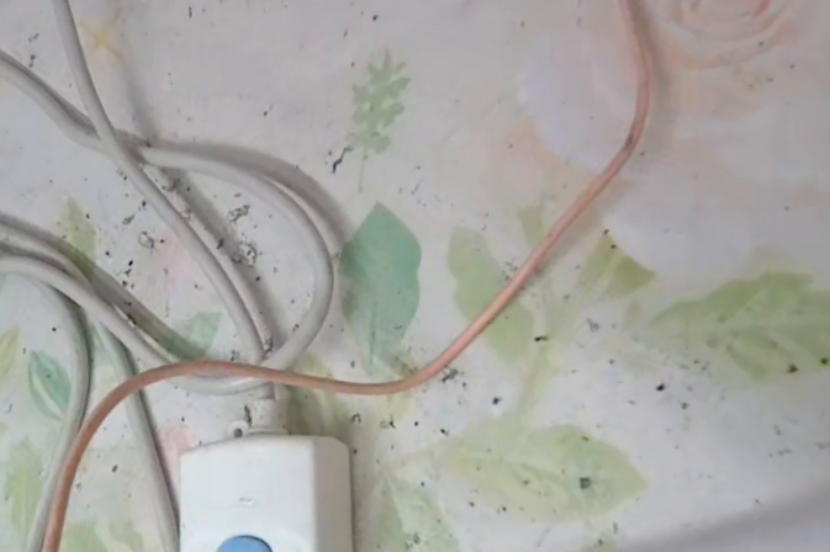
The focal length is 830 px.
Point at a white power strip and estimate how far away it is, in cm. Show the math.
Location: (267, 492)
Edge pixels: (181, 544), (352, 542)
Apparent span = sqrt((352 - 181)**2 + (544 - 542)**2) = 171 px
True span ~ 5.5 cm
Depth = focal length * true span / apparent span = 830 * 5.5 / 171 = 26.7 cm
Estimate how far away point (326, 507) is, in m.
0.256
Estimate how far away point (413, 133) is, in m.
0.287
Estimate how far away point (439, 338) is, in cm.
27.2
